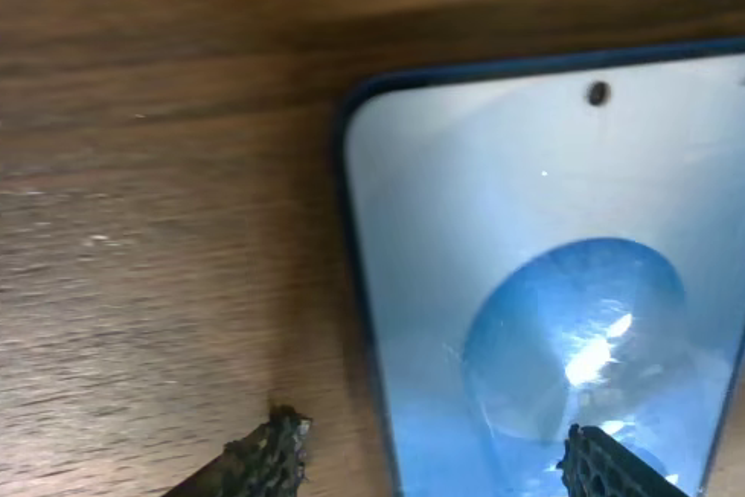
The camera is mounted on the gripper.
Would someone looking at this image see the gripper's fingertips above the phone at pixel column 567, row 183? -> no
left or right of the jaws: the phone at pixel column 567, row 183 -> right
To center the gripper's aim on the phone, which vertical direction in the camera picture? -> up
